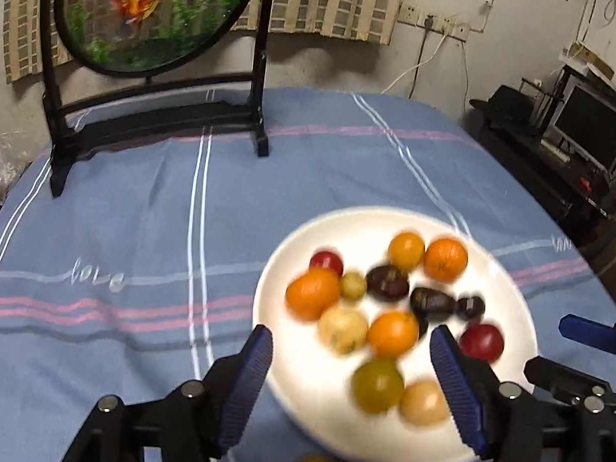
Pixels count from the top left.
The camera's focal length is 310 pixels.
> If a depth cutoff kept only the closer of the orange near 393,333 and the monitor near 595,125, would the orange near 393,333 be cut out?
No.
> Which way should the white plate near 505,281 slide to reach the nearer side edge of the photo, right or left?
Right.
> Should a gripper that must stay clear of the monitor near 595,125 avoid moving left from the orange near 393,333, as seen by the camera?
No.
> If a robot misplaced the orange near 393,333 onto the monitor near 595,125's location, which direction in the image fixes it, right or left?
Left.
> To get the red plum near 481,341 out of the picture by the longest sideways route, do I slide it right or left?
Left.
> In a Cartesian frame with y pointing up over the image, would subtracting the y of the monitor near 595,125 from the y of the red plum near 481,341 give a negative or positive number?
Negative.
